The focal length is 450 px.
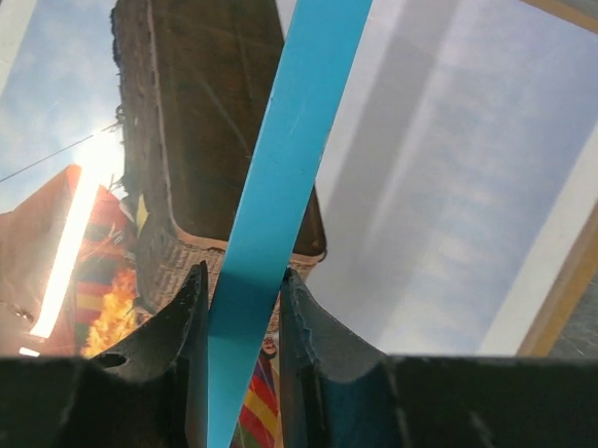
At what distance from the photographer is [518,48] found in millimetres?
221

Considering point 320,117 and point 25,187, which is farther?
point 25,187

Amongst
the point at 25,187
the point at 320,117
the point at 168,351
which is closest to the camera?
the point at 168,351

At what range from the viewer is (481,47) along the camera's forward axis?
22.0cm

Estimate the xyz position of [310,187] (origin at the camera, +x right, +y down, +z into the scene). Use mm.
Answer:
(3, -10, 125)

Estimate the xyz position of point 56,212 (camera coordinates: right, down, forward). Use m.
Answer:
(-0.122, -0.006, 0.212)

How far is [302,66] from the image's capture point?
0.118 meters

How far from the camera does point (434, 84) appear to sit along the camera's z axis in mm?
219

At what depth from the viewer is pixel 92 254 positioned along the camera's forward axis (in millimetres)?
214

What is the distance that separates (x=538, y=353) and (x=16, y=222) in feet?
0.883

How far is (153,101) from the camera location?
210 millimetres

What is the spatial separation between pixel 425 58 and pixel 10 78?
0.202 meters

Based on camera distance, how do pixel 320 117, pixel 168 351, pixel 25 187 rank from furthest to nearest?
pixel 25 187 → pixel 320 117 → pixel 168 351

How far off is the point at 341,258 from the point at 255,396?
0.082m

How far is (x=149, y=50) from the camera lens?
209 millimetres

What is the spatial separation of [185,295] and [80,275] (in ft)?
0.436

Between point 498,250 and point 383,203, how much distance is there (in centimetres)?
6.0

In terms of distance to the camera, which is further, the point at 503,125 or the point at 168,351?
the point at 503,125

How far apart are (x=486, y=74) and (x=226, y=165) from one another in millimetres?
131

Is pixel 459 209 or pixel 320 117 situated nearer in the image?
pixel 320 117

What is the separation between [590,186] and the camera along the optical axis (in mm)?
227

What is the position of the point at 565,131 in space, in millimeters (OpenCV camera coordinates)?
(125, -44, 224)

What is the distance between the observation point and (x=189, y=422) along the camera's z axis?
8.3 centimetres
